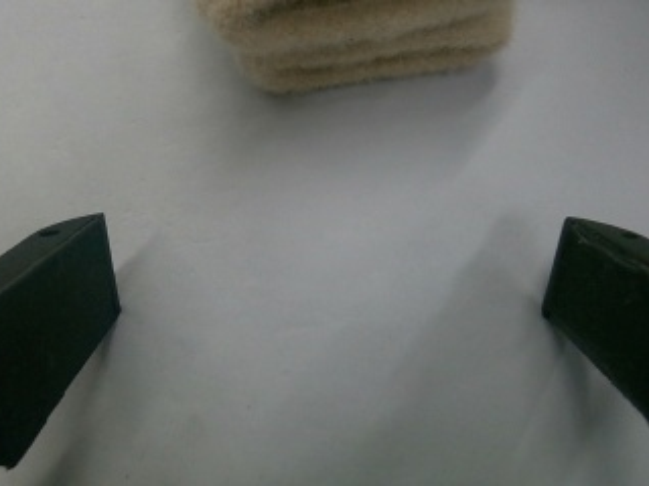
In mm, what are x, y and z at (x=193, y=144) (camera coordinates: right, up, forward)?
(-33, 25, 111)

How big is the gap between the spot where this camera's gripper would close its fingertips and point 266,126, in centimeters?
3.8

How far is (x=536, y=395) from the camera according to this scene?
9.2 centimetres

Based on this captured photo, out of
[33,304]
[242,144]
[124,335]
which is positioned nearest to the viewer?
[33,304]

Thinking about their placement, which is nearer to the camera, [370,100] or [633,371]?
[633,371]

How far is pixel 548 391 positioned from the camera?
0.09m

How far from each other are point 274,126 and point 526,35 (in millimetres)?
83

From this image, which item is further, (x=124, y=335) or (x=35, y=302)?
(x=124, y=335)

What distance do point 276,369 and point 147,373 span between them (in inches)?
1.04

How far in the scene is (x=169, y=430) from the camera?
0.08m

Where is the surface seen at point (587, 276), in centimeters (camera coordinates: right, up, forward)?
(4.5, -0.6, 7.7)

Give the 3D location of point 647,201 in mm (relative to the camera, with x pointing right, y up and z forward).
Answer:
(80, 10, 113)

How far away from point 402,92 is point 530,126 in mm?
35

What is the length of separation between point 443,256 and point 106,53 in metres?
0.11

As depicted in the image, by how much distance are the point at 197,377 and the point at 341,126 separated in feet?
0.23

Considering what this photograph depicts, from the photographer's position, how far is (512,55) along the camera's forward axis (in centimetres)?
13.1

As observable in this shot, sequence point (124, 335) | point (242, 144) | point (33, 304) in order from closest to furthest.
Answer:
point (33, 304) < point (124, 335) < point (242, 144)

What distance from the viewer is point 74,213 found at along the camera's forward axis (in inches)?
3.97

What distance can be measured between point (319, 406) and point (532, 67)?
111 mm

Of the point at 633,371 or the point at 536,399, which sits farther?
the point at 536,399

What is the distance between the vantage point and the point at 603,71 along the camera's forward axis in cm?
13.0

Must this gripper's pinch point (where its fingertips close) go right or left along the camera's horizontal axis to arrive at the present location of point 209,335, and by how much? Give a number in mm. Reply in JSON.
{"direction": "left", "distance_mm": 28}

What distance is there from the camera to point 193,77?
12.0 cm

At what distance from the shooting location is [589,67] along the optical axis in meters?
0.13

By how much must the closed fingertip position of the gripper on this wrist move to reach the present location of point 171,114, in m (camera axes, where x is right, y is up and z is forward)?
(-0.045, 0.036, 0.002)

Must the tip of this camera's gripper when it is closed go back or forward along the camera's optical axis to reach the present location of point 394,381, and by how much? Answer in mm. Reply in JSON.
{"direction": "back", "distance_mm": 21}

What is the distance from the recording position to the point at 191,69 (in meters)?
0.12
